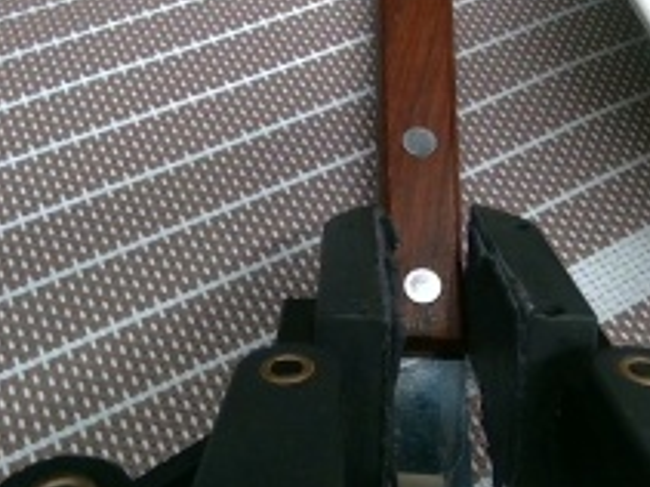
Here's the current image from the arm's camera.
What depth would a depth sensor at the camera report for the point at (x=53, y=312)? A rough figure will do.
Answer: 0.11 m.
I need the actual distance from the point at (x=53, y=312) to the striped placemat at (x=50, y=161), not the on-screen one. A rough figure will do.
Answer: 0.03 m.
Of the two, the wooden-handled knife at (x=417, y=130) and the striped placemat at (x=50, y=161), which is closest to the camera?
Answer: The wooden-handled knife.
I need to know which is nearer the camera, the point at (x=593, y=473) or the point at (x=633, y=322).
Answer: The point at (x=593, y=473).
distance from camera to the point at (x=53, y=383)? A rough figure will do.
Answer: 0.11 m.
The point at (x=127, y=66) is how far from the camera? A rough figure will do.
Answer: 0.14 m.
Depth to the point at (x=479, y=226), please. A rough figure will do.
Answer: 0.09 m.
